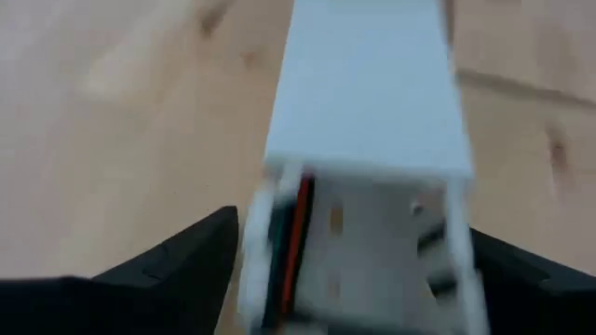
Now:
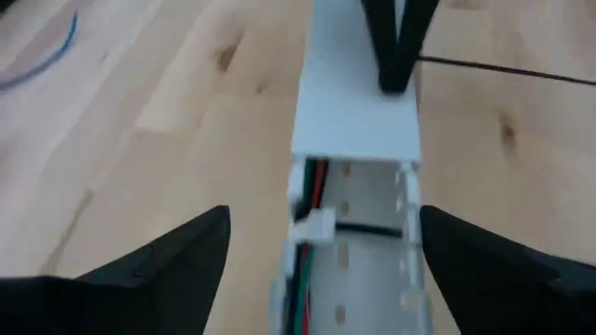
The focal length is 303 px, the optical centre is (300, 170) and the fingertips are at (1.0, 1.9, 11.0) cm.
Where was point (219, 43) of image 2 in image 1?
[203, 3]
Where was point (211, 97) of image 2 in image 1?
[185, 63]
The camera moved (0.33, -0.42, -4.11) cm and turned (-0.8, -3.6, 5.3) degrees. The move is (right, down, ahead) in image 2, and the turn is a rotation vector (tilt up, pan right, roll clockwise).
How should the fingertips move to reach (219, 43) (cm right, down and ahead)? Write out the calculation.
In image 1: (203, 3)
Lens distortion: small
Without the rotation = (203, 3) rotated by (0.8, 3.6, -5.3) degrees = (208, 9)
Parallax in y = 9 - 43 = -34 px
Pixels from centre = 9 - 170 = -161 px
Depth = (focal length × move down - pixels from centre × move ahead) / parallax = (303 × (-0.42) - (-161) × (-4.11)) / (-34) = (-127.26 - 661.71) / (-34) = -788.97 / (-34) = 23.2 cm
Right of the camera ≈ -6.3 cm
Down from the camera ≈ -9.9 cm
Offset = (right, down, depth) - fingertips = (-6.3, -9.9, 23.2) - (1.0, 1.9, 11.0) = (-7.3, -11.8, 12.2) cm
Between the fingers? no
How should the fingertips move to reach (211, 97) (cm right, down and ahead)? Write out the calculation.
In image 1: (185, 63)
Lens distortion: small
Without the rotation = (185, 63) rotated by (0.8, 3.6, -5.3) degrees = (196, 71)
Parallax in y = 71 - 97 = -26 px
Pixels from centre = 71 - 170 = -99 px
Depth = (focal length × move down - pixels from centre × move ahead) / parallax = (303 × (-0.42) - (-99) × (-4.11)) / (-26) = (-127.26 - 406.89) / (-26) = -534.15 / (-26) = 20.5 cm
Right of the camera = (x - centre x) × depth / focal length = (211 - 300) × 20.5 / 303 = -6.0 cm
Down from the camera = (y - centre y) × depth / focal length = (97 - 170) × 20.5 / 303 = -4.9 cm
Offset = (right, down, depth) - fingertips = (-6.0, -4.9, 20.5) - (1.0, 1.9, 11.0) = (-7.0, -6.8, 9.5) cm
Between the fingers? no
